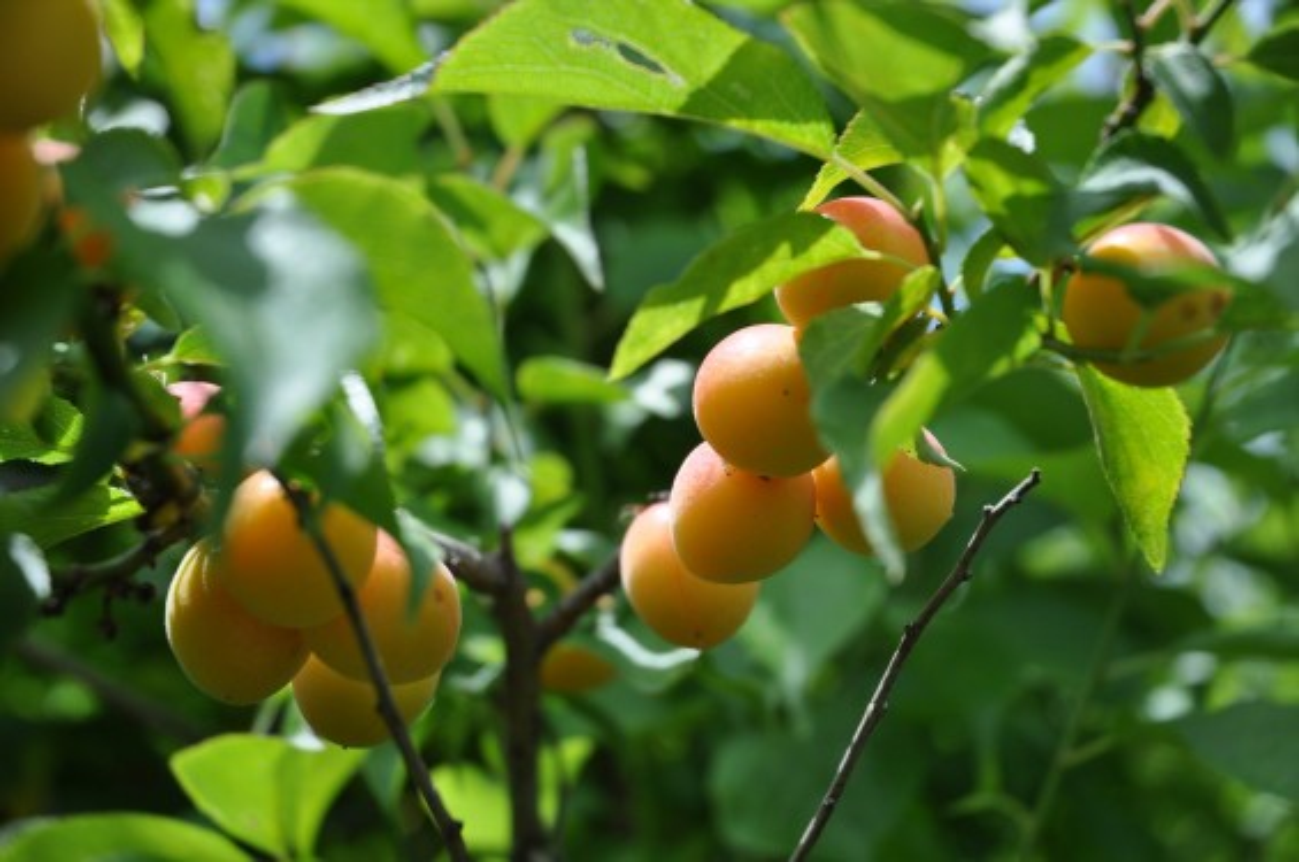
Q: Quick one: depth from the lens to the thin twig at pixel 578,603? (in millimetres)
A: 720 mm
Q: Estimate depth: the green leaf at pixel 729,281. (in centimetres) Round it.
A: 57 cm
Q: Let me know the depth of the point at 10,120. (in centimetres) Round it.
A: 44 cm
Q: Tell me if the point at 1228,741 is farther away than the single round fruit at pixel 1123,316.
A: Yes
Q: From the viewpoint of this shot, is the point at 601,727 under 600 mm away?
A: No
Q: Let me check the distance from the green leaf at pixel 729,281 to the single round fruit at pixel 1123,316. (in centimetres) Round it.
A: 9 cm
